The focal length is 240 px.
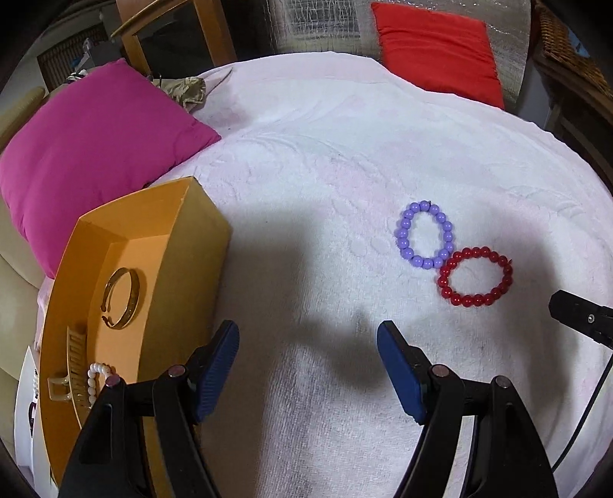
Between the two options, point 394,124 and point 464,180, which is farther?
point 394,124

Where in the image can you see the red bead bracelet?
(475, 276)

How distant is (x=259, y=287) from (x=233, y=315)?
28mm

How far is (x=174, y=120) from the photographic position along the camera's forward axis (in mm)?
288

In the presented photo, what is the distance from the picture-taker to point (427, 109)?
28.2 centimetres

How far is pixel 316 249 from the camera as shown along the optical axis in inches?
7.06

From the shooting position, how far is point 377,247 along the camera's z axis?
17.6 cm

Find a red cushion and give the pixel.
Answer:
(437,50)

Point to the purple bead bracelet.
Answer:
(424,234)

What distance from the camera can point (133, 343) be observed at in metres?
0.153

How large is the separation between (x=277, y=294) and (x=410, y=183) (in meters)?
0.161

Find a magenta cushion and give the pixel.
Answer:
(95,153)

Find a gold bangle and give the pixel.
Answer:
(122, 298)

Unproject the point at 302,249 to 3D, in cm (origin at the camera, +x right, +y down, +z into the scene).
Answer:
(-0.2, -1.1, 18.1)

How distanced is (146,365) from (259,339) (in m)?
0.076

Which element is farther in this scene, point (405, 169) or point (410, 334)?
point (405, 169)

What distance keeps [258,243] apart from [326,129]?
0.681 feet

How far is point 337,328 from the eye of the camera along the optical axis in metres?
0.146

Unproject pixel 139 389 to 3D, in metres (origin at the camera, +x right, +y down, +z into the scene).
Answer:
(-0.063, 0.048, 0.063)

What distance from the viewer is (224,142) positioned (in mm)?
322

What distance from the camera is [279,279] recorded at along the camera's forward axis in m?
0.169

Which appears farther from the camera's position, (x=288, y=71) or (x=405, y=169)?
(x=288, y=71)

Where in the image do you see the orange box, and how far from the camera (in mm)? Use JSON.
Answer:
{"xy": [199, 244], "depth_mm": 143}
